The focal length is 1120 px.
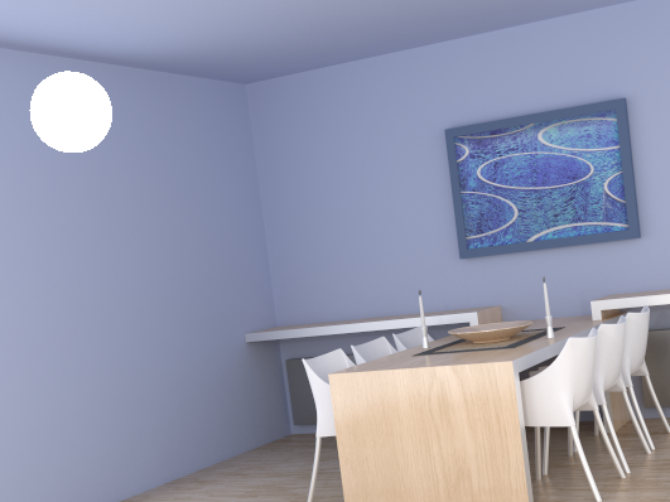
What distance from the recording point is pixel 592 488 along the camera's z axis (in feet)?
17.2

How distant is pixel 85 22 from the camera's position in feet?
19.8

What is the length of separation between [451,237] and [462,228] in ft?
0.50

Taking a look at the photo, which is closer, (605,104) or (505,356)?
(505,356)

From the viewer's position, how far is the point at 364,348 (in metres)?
6.74

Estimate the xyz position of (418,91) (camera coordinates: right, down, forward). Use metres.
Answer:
(0.59, -1.12, 7.96)

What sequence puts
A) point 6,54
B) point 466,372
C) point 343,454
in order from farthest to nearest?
1. point 6,54
2. point 343,454
3. point 466,372

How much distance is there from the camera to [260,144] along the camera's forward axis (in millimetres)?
8585

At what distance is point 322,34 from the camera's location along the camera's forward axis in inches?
280

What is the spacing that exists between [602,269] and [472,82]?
1564 mm

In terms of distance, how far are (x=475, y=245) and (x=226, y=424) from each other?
2.15 metres

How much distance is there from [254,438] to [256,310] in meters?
0.95

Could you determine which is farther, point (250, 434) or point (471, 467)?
point (250, 434)

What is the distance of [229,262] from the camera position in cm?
813

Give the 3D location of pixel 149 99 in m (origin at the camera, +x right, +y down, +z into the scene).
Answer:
(-1.22, -1.00, 7.54)

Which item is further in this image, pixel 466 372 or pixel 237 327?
pixel 237 327

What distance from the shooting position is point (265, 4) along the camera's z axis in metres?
6.12

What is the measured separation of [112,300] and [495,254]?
2588 mm

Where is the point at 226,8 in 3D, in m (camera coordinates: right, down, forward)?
(-0.58, -1.29, 6.10)

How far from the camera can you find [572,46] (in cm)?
742

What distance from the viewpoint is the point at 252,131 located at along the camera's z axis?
861cm

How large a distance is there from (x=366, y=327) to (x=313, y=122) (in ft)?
5.39

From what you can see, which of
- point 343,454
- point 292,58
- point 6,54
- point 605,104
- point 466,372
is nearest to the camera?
point 466,372
